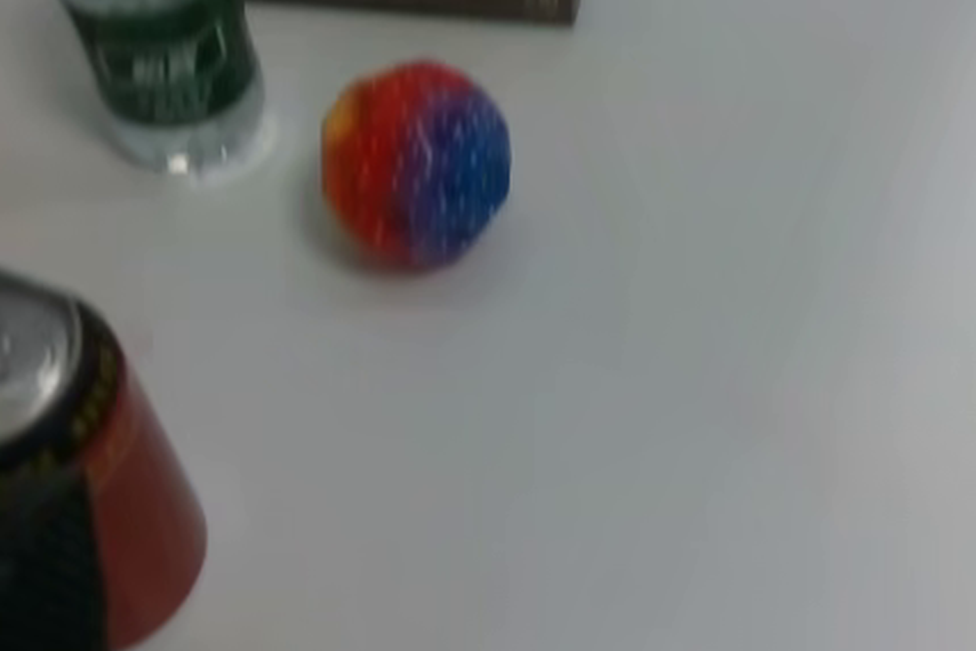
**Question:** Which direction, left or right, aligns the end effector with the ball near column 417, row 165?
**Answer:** left

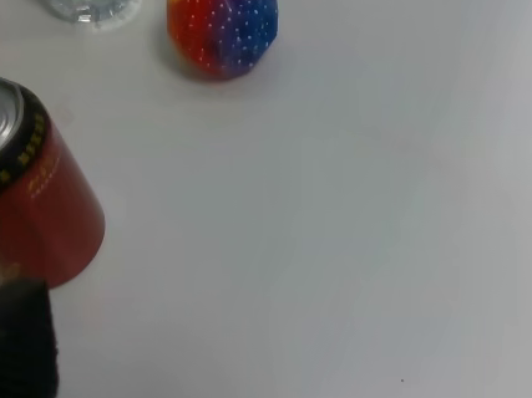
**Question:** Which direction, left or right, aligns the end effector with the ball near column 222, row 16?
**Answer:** left

